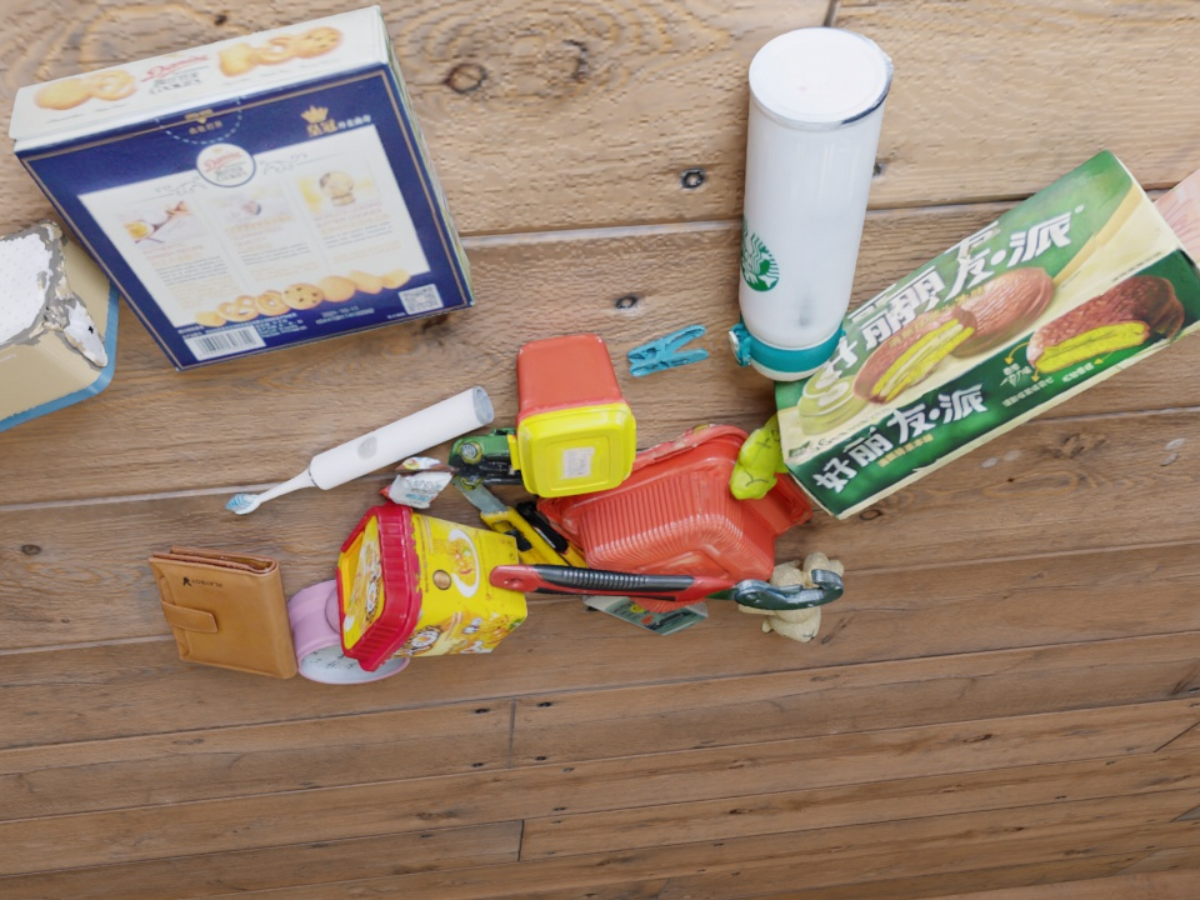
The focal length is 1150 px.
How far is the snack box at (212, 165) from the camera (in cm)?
59.3
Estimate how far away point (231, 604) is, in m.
0.93
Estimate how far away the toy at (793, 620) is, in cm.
105.0
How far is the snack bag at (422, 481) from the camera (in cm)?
82.7
